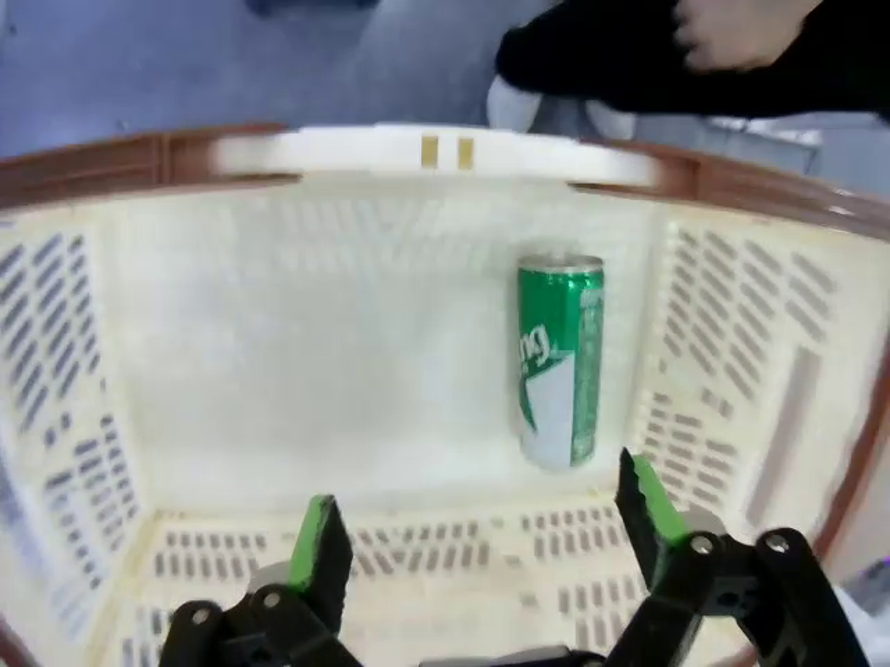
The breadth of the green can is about 50 mm.
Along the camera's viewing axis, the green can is 290 mm out.
